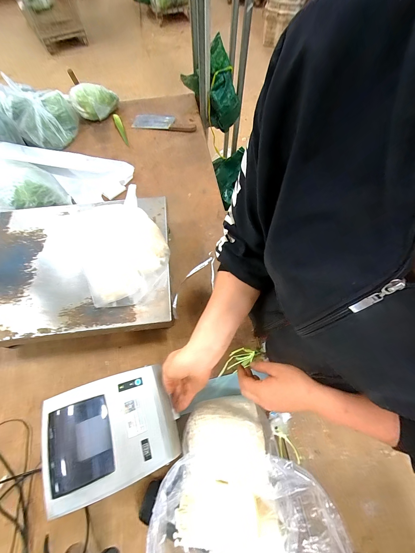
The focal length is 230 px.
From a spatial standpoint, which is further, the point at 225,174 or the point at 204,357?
the point at 225,174

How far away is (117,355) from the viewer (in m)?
0.610

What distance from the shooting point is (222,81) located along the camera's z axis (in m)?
0.932

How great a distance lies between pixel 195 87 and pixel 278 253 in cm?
117.4

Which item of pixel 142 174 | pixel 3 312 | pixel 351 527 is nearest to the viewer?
pixel 3 312

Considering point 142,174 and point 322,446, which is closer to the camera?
point 142,174

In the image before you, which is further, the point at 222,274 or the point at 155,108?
the point at 155,108

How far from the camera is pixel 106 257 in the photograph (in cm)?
51.4

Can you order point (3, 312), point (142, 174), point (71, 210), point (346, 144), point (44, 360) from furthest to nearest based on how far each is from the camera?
point (142, 174)
point (71, 210)
point (44, 360)
point (3, 312)
point (346, 144)

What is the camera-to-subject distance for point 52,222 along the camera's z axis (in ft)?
2.110

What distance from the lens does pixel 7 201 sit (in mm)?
680

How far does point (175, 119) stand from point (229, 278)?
94.4cm

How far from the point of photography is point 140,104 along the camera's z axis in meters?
1.023

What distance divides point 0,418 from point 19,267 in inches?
14.53

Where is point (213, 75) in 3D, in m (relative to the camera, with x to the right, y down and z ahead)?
(0.027, -0.903, 1.012)

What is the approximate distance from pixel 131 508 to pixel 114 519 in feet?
0.120

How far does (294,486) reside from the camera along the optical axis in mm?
356

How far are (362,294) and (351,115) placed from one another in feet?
0.483

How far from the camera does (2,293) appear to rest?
1.807 feet

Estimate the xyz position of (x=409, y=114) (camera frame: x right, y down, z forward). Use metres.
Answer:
(0.131, -0.105, 0.146)

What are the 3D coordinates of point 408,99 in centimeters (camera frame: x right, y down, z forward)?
(12.9, -11.4, 14.5)

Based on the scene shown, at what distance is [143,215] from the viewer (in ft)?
1.861

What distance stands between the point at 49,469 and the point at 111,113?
4.148 feet
